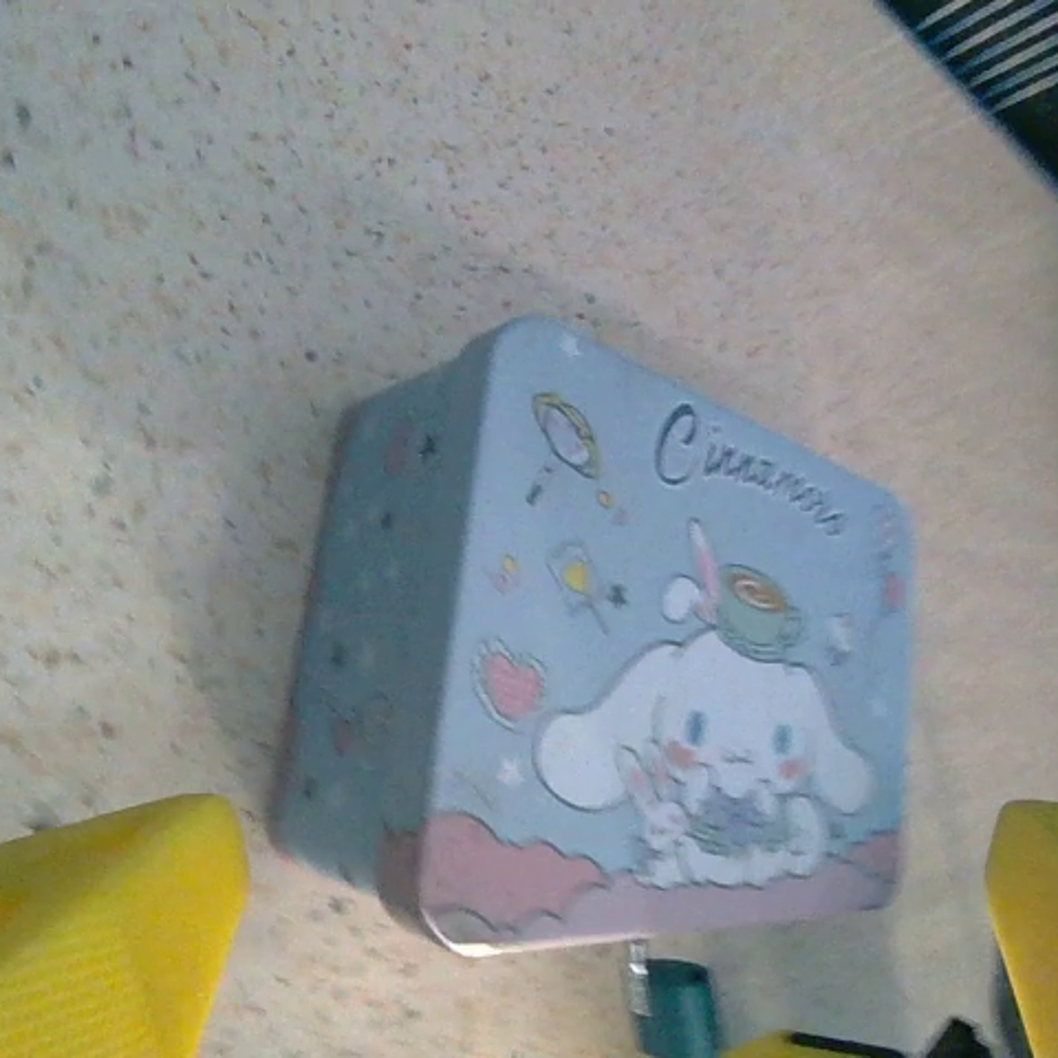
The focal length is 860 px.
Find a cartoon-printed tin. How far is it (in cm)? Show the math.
Position in the image: (605, 688)
Opposite edges: (568, 943), (660, 377)
Apparent size = √((660 - 568)² + (943 - 377)²) = 573 px
Real size ≈ 12.9 cm
Depth = focal length · real size / apparent size = 860 · 12.9 / 573 = 19.4 cm
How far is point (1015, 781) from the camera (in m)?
0.49
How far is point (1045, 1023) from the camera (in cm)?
8.3
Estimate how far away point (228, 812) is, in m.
0.09
